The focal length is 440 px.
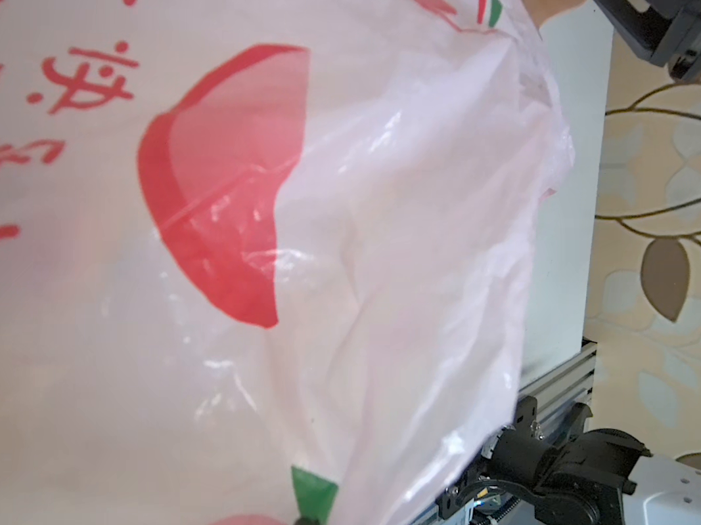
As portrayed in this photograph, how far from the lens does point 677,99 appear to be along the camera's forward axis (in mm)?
643

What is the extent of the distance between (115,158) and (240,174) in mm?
30

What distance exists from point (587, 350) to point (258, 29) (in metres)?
0.723

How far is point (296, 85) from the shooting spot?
0.109 m

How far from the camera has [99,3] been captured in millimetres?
111

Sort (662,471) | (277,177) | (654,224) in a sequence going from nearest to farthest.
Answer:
(277,177) < (662,471) < (654,224)

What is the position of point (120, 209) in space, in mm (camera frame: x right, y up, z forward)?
(-54, 11, 102)

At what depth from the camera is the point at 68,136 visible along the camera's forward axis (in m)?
0.105

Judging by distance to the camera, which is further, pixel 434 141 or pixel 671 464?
pixel 671 464

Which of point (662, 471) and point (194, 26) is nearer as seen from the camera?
point (194, 26)

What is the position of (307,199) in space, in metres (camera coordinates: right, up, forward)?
(-0.010, 0.013, 0.105)

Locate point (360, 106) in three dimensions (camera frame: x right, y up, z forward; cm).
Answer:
(0.2, 3.4, 10.8)

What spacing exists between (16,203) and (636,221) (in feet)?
2.503

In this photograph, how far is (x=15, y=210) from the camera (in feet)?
0.328

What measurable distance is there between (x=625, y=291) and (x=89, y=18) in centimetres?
76.1

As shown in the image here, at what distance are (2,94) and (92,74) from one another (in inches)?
0.89

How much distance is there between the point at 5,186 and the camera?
10.1cm

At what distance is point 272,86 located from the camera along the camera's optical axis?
0.108m

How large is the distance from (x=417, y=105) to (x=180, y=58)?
58mm

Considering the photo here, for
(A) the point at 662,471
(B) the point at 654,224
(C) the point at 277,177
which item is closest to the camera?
(C) the point at 277,177

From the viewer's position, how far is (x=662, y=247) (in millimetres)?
660

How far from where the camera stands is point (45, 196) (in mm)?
101

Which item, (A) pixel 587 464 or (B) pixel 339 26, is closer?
(B) pixel 339 26
